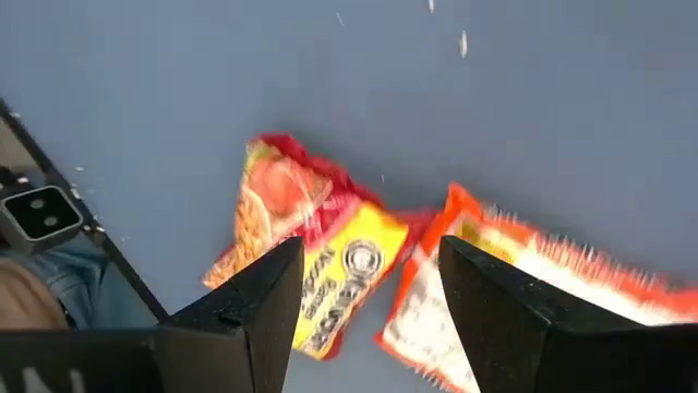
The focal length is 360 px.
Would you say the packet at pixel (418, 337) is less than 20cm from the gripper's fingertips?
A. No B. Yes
B
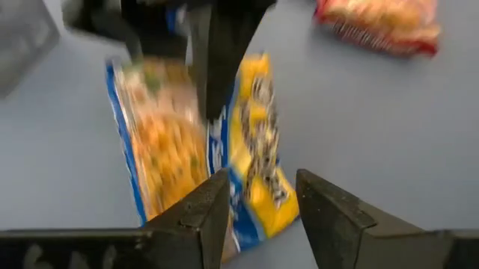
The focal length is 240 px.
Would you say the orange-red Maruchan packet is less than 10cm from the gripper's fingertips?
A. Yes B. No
B
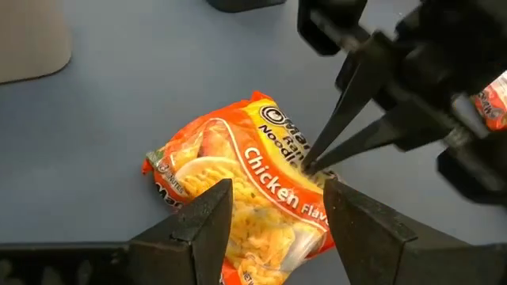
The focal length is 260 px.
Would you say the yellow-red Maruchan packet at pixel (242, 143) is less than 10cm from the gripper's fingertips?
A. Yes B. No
A
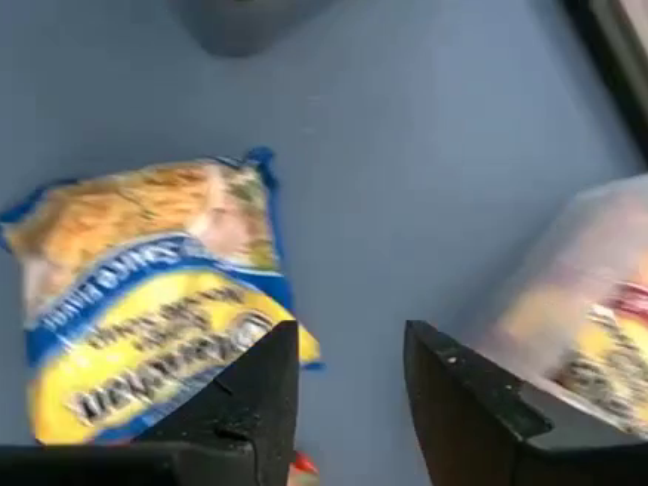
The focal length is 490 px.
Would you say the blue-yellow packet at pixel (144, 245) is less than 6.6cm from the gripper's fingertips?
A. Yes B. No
B
